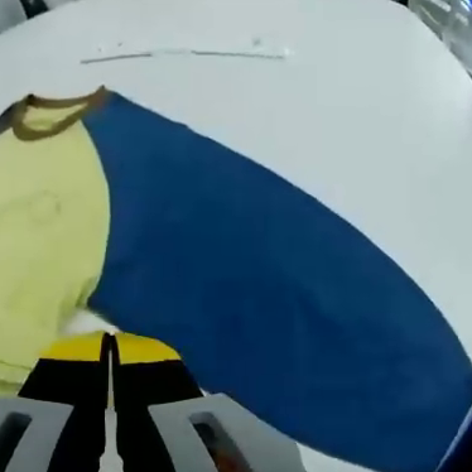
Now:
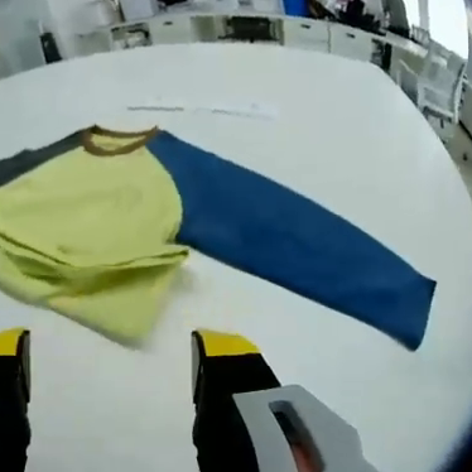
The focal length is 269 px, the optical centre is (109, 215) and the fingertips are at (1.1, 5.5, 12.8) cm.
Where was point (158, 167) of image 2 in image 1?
[91, 153]
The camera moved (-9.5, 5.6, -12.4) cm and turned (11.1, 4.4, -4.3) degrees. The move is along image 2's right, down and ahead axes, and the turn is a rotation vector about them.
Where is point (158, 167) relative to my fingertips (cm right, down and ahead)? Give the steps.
Match in image 1: (91, 153)
Lens distortion: small
Corrected for the turn = (91, 153) rotated by (-11.1, -4.4, 4.3) degrees = (73, 204)
Parallax in x = 73 - 158 = -85 px
Pixels from centre = 73 - 109 = -36 px
Depth = (focal length × move right - pixels from centre × move ahead) / parallax = (269 × (-9.5) - (-36) × (-12.4)) / (-85) = (-2555.5 - 446.4) / (-85) = -3001.9 / (-85) = 35.3 cm
Right of the camera ≈ 6.5 cm
Down from the camera ≈ -6.5 cm
From the fingertips = (right, down, depth) - fingertips = (6.5, -6.5, 35.3) - (1.1, 5.5, 12.8) = (5.4, -12.0, 22.5) cm
Would closing now pinch that exact spot? no
